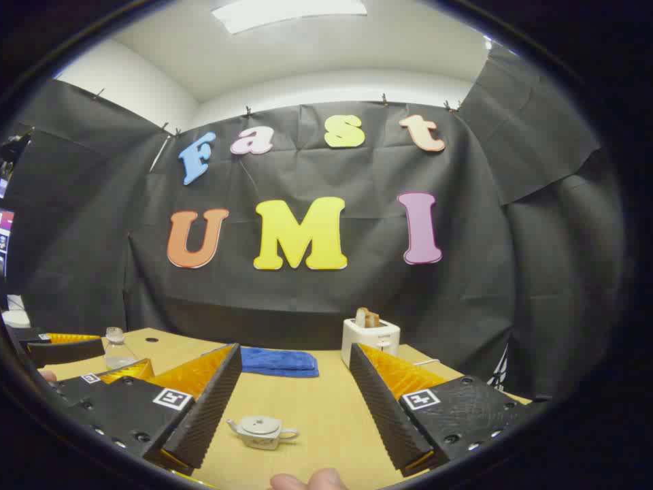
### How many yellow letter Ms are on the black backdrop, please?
There is one yellow letter M on the black backdrop.

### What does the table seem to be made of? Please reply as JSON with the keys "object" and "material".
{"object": "table", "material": "wood"}

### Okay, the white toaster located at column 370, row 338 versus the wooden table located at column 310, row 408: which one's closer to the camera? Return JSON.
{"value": "wooden table"}

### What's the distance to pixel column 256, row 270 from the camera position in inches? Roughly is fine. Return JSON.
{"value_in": 31}

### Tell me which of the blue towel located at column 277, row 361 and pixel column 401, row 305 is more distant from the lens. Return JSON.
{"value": "pixel column 401, row 305"}

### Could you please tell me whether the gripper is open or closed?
The gripper is open.

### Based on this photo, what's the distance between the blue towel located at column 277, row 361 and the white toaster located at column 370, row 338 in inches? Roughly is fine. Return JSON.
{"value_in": 12}

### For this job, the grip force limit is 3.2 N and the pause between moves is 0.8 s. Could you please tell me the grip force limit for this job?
The grip force limit is 3.2 N.

